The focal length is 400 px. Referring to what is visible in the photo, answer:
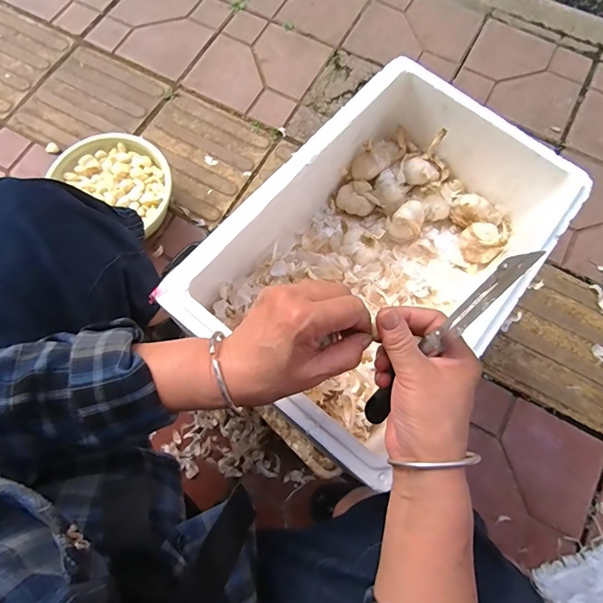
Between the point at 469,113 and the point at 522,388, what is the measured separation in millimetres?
565

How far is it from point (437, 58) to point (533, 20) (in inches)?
11.92

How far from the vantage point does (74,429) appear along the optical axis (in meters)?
0.273

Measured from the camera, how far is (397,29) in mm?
1061

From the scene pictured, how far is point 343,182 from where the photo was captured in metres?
0.588

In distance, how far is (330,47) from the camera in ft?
3.435

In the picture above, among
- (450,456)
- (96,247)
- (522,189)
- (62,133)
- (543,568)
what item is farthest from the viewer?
(62,133)

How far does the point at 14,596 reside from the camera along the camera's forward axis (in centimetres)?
16.1

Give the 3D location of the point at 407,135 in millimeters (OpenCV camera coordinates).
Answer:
(153, -241, 577)

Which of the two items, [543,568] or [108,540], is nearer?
[108,540]

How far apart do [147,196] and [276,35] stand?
59.2 cm

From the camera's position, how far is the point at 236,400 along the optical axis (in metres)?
0.273

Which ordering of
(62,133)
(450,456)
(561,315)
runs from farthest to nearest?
(62,133) → (561,315) → (450,456)

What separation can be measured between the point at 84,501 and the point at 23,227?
251mm

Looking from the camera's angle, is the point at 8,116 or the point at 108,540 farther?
the point at 8,116

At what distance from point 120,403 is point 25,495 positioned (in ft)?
0.267

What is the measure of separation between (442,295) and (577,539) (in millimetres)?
562

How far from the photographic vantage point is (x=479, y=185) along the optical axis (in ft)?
1.863

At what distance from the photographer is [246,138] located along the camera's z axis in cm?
97.2

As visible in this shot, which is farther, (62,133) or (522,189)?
(62,133)

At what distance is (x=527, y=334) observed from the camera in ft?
2.748

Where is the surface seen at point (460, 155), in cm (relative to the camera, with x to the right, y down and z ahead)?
(22.1, -20.3, 55.2)

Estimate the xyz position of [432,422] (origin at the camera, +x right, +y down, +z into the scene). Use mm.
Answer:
(86, 79, 260)
